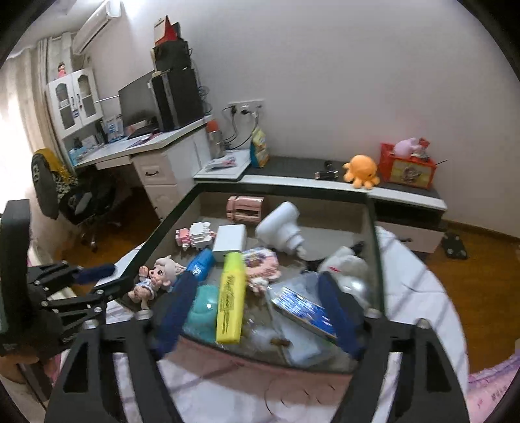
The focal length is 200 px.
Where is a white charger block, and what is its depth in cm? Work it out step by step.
Pixel: (229, 242)
Endpoints: (213, 244), (245, 244)
Size in pixels = 245 - 213 = 32 px
Actual size ≈ 4.3 cm
Depth = focal length × actual size / size in pixels = 200 × 4.3 / 32 = 26.9 cm
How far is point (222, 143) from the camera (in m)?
1.26
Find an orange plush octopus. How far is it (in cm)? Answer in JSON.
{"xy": [361, 171], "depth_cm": 86.3}
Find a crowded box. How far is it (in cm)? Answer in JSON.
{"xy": [377, 260], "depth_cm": 17.7}
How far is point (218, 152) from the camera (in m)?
1.26
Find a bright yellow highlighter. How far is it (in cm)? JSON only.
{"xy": [231, 298], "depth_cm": 17.3}
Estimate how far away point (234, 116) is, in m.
1.18
